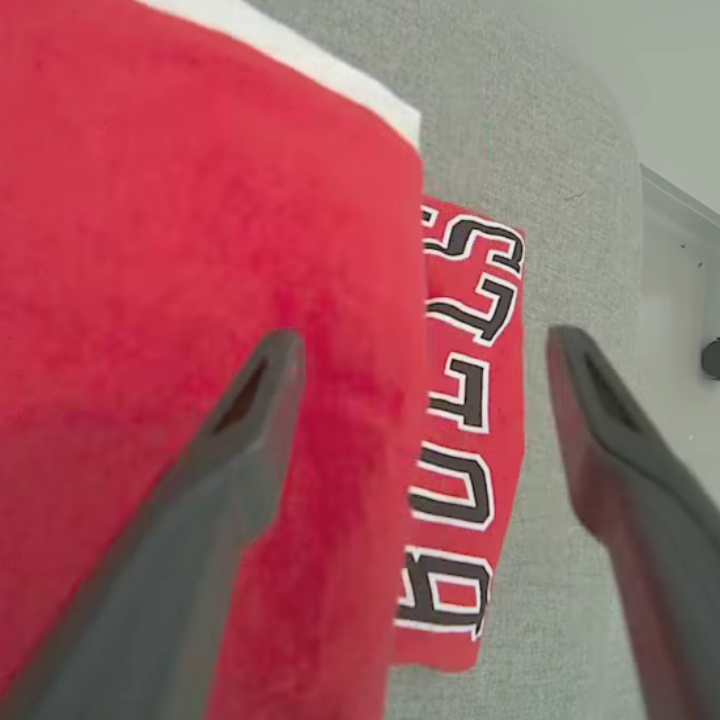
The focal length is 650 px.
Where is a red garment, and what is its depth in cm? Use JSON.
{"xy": [466, 474], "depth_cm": 20.6}
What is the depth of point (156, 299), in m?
0.162
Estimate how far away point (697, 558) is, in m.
0.067
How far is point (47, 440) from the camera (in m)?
0.143
